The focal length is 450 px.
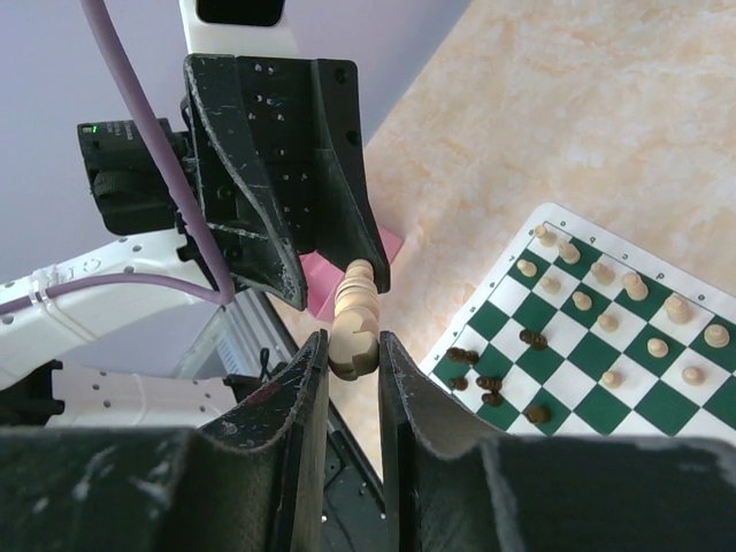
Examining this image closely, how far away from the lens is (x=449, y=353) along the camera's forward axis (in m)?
0.485

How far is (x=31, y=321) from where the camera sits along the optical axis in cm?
31.2

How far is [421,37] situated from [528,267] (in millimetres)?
455

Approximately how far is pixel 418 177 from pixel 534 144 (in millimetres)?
166

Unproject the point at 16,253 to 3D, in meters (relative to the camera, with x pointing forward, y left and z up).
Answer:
(0.603, 0.476, 0.035)

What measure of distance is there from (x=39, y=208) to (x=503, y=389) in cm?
62.6

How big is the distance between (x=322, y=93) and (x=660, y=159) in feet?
1.318

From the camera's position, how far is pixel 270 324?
754 mm

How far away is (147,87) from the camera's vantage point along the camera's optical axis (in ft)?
1.886

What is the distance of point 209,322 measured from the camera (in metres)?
0.858

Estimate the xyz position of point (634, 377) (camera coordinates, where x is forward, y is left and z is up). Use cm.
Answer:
(41.8, -24.9, -9.2)

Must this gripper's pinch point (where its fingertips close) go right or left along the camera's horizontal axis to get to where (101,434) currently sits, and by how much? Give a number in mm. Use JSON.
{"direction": "left", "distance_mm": 16}

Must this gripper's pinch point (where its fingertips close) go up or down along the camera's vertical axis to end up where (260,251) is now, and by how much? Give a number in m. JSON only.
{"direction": "up", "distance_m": 0.033}

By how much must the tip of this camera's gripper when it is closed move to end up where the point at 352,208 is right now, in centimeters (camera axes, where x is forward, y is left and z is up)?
(5.2, 0.3, 5.2)

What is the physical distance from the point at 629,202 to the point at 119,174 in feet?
1.519

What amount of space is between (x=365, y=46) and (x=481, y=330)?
469 millimetres

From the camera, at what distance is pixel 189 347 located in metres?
0.875

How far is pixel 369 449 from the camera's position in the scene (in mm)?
576

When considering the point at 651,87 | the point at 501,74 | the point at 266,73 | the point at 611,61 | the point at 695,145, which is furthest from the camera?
the point at 501,74

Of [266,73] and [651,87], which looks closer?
[266,73]

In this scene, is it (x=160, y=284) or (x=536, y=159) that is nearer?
(x=160, y=284)

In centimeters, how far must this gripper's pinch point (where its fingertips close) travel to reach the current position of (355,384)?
48.5

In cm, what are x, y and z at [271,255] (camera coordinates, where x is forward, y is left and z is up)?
(19.4, 4.1, 1.0)

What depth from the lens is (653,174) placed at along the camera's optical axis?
45.5 centimetres

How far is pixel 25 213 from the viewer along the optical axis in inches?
22.90

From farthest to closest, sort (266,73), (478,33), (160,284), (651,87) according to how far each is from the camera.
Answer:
(478,33) → (651,87) → (160,284) → (266,73)

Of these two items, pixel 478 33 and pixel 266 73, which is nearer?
pixel 266 73
